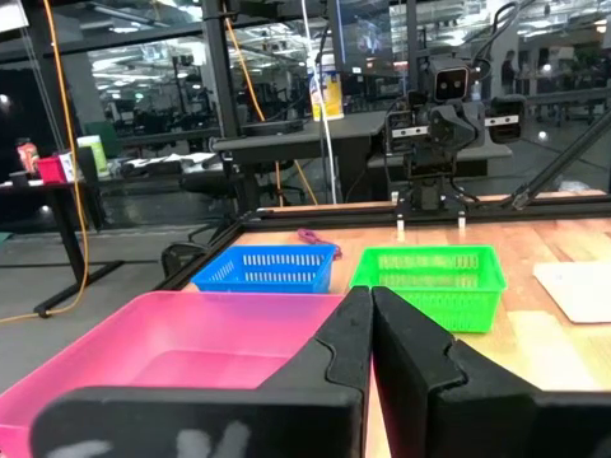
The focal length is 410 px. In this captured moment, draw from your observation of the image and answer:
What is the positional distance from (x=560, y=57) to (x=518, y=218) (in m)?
3.22

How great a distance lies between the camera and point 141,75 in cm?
352.8

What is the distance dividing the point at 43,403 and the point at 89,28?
396.3cm

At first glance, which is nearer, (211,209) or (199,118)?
(199,118)

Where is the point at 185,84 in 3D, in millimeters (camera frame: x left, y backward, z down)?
(989, -3487, -1196)

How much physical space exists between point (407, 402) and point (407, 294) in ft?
1.11

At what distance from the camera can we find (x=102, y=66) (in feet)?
11.68

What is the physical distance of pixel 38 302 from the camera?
9.349 feet

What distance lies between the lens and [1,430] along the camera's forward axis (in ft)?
0.93

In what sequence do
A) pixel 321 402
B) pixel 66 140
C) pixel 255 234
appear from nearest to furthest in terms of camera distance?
pixel 321 402 → pixel 255 234 → pixel 66 140

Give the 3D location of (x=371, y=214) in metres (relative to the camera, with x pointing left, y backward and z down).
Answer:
(-0.130, -0.805, -0.029)

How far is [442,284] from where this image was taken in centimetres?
49.2

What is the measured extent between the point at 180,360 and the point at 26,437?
0.16 metres

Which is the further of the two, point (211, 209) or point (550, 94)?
point (211, 209)

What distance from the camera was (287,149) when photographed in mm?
1129

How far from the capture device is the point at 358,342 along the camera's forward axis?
71 millimetres

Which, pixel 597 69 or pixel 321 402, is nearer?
pixel 321 402

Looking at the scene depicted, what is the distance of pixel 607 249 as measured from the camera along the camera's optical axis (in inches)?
21.63

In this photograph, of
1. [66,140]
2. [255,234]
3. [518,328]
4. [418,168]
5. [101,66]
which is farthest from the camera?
[101,66]

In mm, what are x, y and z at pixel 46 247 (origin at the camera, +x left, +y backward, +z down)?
(2420, -4002, 174)

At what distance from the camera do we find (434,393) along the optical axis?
61 mm

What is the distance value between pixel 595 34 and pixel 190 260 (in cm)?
371.5

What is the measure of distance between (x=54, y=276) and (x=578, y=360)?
3646 mm
